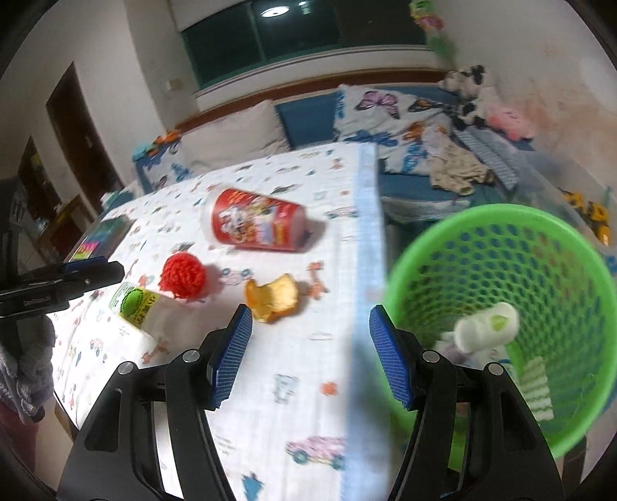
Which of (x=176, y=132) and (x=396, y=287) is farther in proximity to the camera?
(x=176, y=132)

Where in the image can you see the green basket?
(548, 246)

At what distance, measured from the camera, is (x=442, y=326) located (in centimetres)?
32.6

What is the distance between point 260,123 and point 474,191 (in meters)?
1.034

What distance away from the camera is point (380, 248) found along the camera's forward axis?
0.261 metres

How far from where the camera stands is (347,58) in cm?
137.1

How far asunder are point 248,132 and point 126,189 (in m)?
1.241

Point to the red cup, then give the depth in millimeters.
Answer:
(257, 221), 266 millimeters

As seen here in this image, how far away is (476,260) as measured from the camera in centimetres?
25.1

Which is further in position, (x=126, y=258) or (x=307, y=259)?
(x=126, y=258)

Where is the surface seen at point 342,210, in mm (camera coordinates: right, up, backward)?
(45, 54, -332)

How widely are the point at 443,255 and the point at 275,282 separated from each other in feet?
0.611

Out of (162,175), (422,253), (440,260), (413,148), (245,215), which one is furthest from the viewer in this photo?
(162,175)

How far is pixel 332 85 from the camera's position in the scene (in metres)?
1.221

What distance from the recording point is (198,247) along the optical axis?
0.353 m

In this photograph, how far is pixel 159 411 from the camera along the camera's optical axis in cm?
16.5

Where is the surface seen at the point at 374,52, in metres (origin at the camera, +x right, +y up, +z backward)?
(0.489, 1.498, -1.306)

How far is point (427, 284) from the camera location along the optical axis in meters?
0.243

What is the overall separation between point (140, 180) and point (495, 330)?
6.751ft

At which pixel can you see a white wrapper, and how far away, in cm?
(488,326), 23.5 cm
